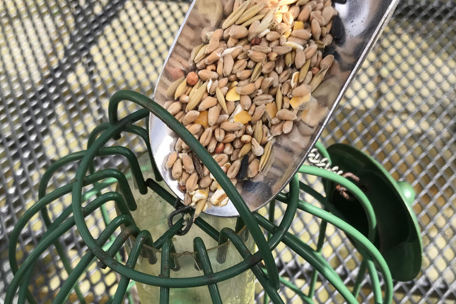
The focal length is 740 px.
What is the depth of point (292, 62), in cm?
34.2
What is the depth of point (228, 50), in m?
0.335
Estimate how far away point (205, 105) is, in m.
0.338
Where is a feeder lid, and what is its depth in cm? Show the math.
Position in the image: (385, 211)
Edge pixels: (342, 142), (418, 272)
Size in pixels = √((418 - 342)² + (272 - 142)²) = 151 px
Actual size ≈ 8.2 cm
Depth = focal length × actual size / size in pixels = 740 × 8.2 / 151 = 40.2 cm
